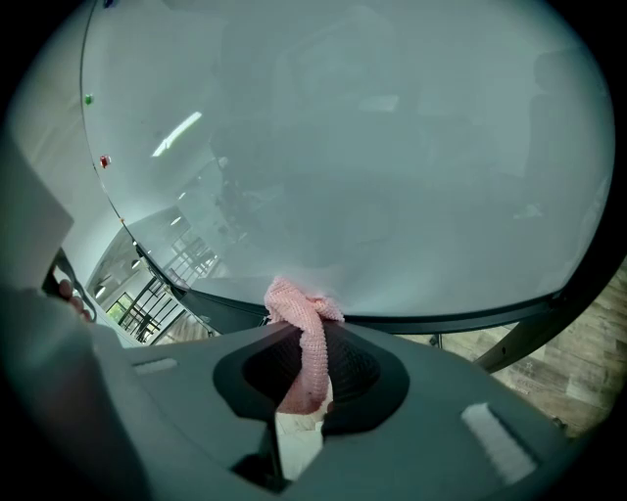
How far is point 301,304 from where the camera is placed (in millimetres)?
101

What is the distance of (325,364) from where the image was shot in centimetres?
9.2

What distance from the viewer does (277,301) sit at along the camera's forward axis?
0.332 feet

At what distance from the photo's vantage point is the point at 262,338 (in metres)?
0.071

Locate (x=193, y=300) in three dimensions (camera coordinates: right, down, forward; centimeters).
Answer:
(-31.4, 13.7, 31.0)

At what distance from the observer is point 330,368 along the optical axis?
92mm

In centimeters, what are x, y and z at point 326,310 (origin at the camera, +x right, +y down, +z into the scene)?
(0.9, 4.6, 10.3)

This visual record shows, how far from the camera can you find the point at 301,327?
3.72 inches

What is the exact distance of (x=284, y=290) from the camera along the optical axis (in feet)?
0.343

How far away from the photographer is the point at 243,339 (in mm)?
67

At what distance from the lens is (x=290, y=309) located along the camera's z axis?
9.9 cm

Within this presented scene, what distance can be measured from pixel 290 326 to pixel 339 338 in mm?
34

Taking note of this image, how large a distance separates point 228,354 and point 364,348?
65 millimetres

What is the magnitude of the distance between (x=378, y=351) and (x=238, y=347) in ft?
0.221

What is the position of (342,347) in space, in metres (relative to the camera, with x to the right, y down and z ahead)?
(0.017, 0.061, 0.080)

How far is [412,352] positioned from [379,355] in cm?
1.7
